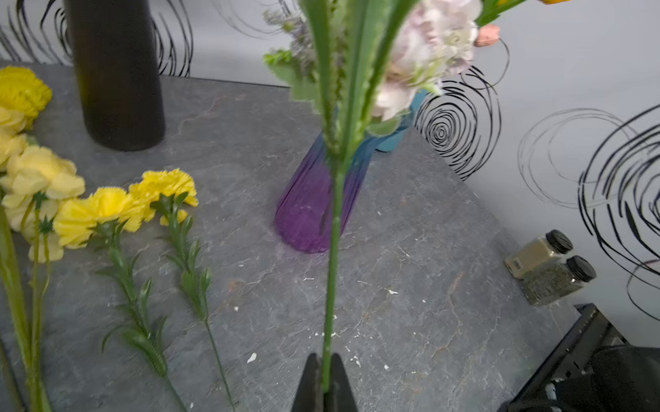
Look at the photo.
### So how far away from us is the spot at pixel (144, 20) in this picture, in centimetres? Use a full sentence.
The distance between the lens and the spot at pixel (144, 20) is 31.1 centimetres.

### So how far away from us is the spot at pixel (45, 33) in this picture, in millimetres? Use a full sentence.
The range from the camera to the spot at pixel (45, 33) is 443 millimetres.

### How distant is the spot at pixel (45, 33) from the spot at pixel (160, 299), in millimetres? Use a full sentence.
From the spot at pixel (160, 299) to the spot at pixel (45, 33) it is 478 millimetres.

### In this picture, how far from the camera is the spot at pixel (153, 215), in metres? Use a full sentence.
Relative to the camera, the spot at pixel (153, 215) sits at a depth of 0.347 metres.

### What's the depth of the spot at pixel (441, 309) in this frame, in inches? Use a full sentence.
Looking through the camera, the spot at pixel (441, 309) is about 17.3 inches away.

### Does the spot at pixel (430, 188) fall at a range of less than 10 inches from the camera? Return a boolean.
False

